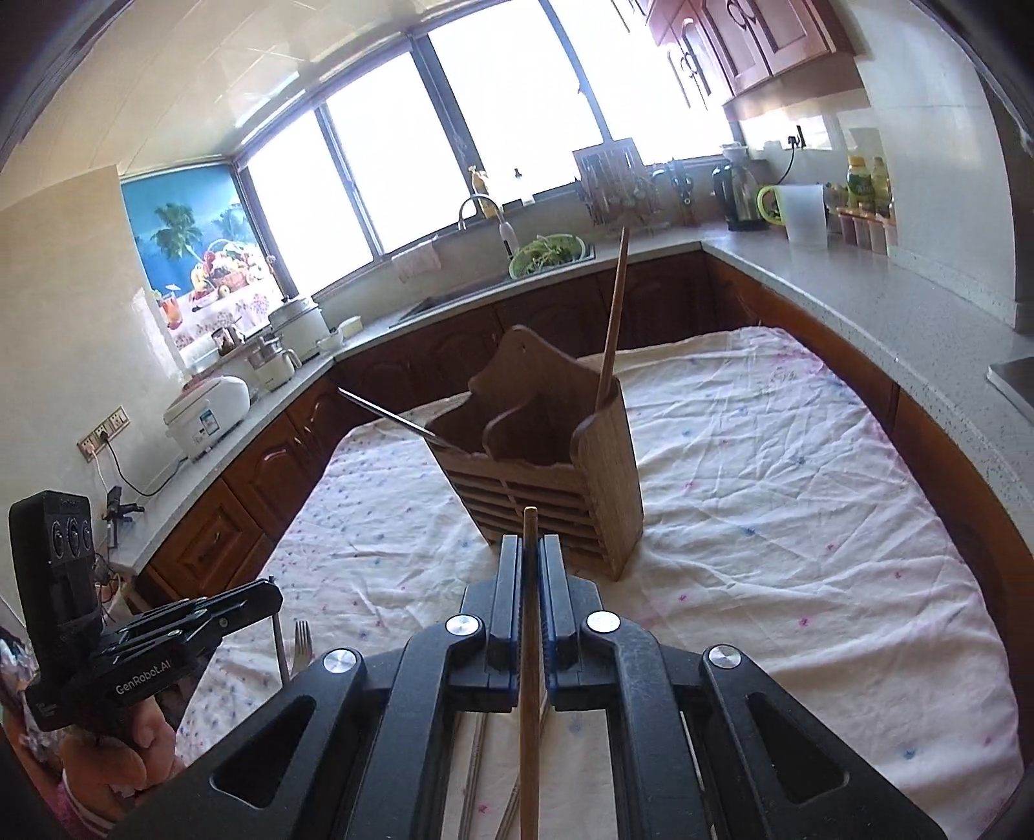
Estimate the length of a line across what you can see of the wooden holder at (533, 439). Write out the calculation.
Physical span ~ 17.7 cm
Edge pixels: (458, 406), (642, 510)
Span in the image = sqrt((642 - 458)**2 + (510 - 406)**2) = 211 px
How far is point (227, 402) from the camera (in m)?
1.11
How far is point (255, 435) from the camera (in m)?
1.06
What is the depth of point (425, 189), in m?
1.70
